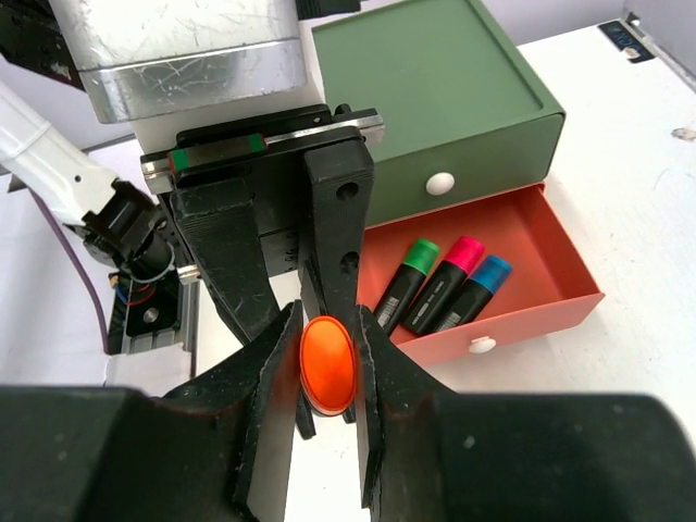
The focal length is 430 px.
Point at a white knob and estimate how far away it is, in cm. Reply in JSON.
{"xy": [440, 182], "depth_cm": 31.7}
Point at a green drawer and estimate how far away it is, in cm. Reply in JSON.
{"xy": [468, 109], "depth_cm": 29.1}
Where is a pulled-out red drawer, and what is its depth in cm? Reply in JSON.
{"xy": [549, 293], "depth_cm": 36.0}
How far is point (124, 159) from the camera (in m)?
0.705
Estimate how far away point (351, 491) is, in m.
0.385
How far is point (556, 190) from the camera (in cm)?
49.6
